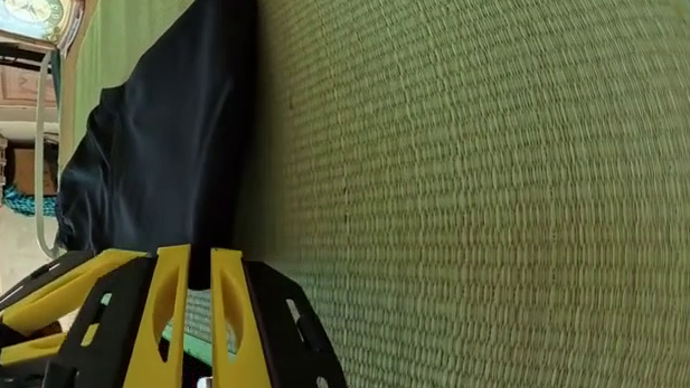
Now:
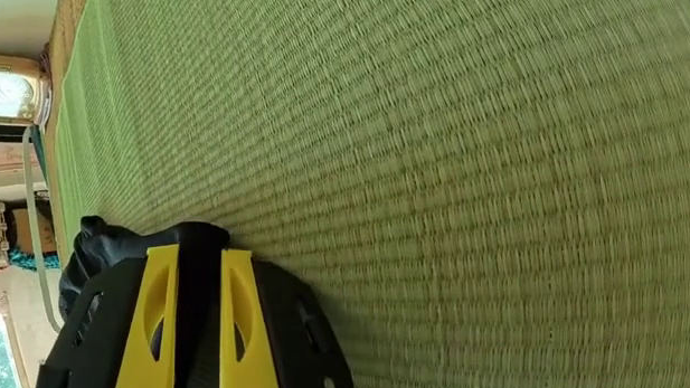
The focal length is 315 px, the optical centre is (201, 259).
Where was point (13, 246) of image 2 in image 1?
[10, 183]
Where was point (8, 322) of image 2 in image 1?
out of view
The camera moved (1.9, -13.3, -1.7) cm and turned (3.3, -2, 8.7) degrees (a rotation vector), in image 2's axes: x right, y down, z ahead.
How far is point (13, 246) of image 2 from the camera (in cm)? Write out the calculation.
In image 1: (10, 183)
Lens distortion: too large to triangulate
Estimated depth ≈ 237.9 cm
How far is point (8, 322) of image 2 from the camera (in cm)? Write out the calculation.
In image 1: out of view, so can't triangulate
Estimated depth ≈ 292.3 cm
